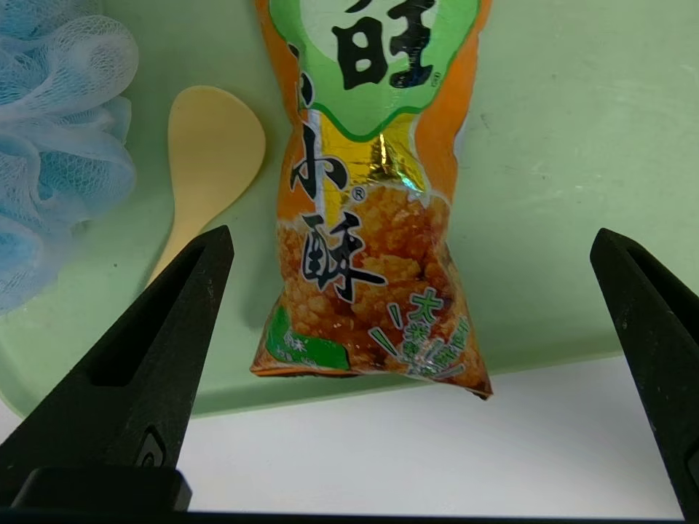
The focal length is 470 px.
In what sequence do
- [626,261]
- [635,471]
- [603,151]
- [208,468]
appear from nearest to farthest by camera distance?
[626,261] → [603,151] → [635,471] → [208,468]

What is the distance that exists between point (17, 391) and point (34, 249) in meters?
0.164

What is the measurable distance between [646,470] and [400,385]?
0.142 meters

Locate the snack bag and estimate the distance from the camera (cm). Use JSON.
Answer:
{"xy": [366, 241], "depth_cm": 14.3}

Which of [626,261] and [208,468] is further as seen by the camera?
[208,468]

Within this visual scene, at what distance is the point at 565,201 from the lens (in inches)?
7.66

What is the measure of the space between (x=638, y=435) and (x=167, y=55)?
285 mm

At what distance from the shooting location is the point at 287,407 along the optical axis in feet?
0.841

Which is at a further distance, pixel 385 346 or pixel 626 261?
pixel 385 346

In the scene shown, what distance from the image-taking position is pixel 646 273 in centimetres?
9.8

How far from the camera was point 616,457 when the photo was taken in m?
0.242

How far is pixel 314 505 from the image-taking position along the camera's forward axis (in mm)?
283

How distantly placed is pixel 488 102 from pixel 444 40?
6.1cm

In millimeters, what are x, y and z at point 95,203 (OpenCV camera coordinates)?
(-89, -21, 170)

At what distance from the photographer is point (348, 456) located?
0.871ft

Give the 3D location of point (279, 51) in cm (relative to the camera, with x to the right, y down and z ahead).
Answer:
(-2.2, -6.8, 15.2)

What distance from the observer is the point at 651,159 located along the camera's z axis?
0.604 feet

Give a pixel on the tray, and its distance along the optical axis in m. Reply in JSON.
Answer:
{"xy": [628, 146], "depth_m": 0.184}

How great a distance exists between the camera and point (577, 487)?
0.253m
